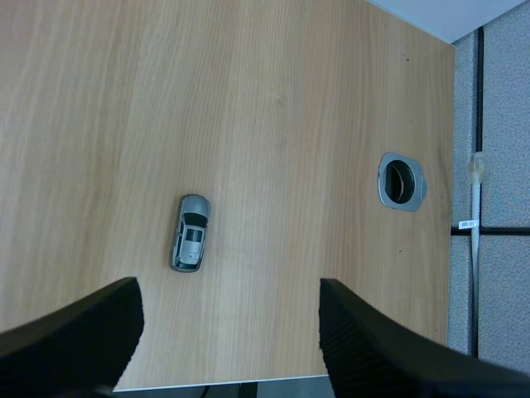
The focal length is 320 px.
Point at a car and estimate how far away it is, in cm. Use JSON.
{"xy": [194, 211], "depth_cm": 28.2}
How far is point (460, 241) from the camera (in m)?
0.430
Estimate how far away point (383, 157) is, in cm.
40.0
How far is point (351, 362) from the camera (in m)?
0.081
